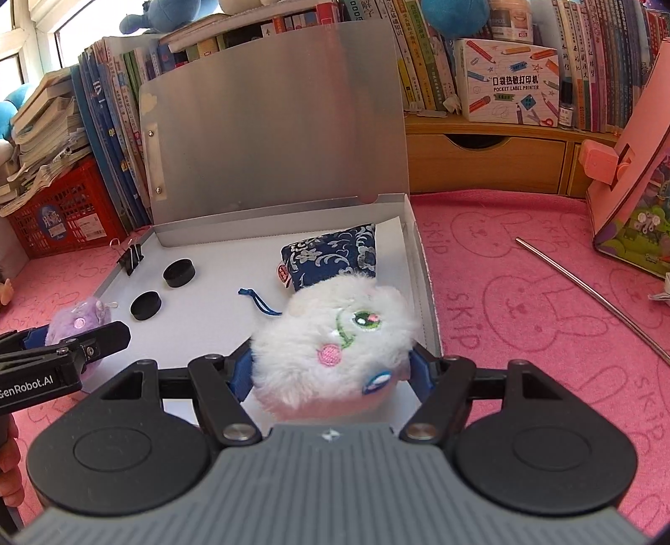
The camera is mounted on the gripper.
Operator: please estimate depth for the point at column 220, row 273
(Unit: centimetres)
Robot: Approximately 28.6 centimetres
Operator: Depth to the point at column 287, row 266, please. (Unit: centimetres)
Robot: Approximately 23.5 centimetres
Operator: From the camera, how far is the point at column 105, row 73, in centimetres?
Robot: Approximately 26.1 centimetres
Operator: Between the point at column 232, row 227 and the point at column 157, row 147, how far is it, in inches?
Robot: Approximately 5.8 inches
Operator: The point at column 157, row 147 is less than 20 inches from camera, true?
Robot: Yes
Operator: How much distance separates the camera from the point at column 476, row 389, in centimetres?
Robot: Approximately 8.2 centimetres
